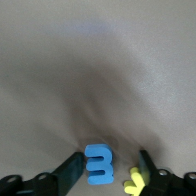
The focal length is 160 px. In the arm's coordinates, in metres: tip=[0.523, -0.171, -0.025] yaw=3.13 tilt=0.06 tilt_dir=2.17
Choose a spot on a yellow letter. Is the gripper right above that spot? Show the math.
Yellow letter: pixel (134, 184)
Where the gripper would land: (110, 156)
Gap right in the image: about 0.022 m
Gap up in the image: about -0.019 m
Image right, in the arm's axes = (cos(yaw), sin(yaw)) = (cos(3.13), sin(3.13)) = (-1.000, 0.012)
Image up, in the arm's axes = (-sin(yaw), cos(yaw)) = (-0.012, -1.000)
Move = gap right * image right + gap up * image up = 0.022 * (-1.000, 0.012) + (-0.019) * (-0.012, -1.000) = (-0.022, 0.019) m
Target = tip + move = (0.523, -0.171) + (-0.022, 0.019) = (0.501, -0.152) m
Length of the move = sqrt((-0.022)^2 + 0.019^2) = 0.029 m
Lined up (within 0.02 m)? 0.029 >= 0.02, so no
